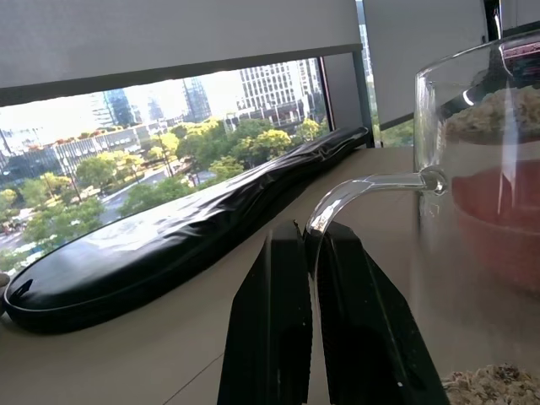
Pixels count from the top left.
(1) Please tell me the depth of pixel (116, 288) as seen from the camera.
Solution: Depth: 28.8 cm.
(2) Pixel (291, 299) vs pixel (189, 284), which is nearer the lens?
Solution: Pixel (291, 299) sits closer.
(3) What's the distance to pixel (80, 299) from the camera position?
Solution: It's about 28.2 cm away.
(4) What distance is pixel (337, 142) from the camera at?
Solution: Roughly 55.8 cm.
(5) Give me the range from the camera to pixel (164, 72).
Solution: Its depth is about 52.8 cm.
